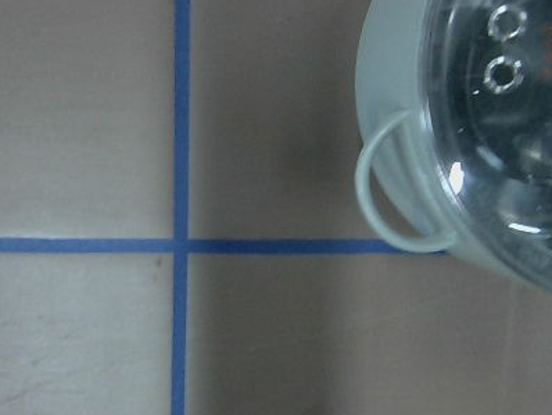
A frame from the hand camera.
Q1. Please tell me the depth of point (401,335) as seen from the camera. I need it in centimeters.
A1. 46.5cm

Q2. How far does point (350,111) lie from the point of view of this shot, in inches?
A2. 17.2in

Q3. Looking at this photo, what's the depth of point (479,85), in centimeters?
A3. 40.4cm

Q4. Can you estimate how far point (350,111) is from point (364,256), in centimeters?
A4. 10.0cm

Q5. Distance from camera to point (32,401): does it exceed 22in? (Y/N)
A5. N

